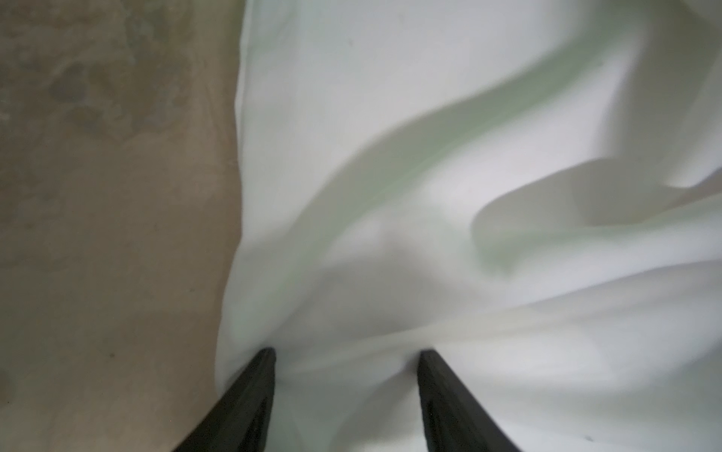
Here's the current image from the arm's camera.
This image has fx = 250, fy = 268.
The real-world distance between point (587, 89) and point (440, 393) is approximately 9.8cm.
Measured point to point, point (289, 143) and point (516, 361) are 11.0cm apart.
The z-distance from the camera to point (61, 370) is 8.4cm.
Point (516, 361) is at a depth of 9.2cm.
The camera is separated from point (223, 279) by 8.8cm.
